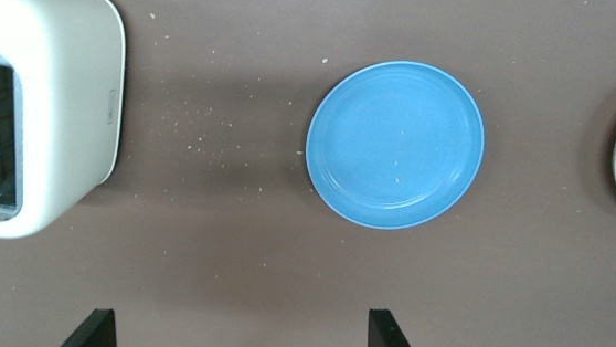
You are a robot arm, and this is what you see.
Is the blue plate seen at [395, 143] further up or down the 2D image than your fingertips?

Up.

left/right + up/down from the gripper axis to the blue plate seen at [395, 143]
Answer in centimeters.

Right by 15.5 cm, up by 4.8 cm.

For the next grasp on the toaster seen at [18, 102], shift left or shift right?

Left.

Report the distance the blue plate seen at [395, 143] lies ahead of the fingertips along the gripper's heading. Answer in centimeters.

33.9 cm.

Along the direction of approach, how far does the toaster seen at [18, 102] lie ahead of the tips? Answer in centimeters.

18.3 cm.

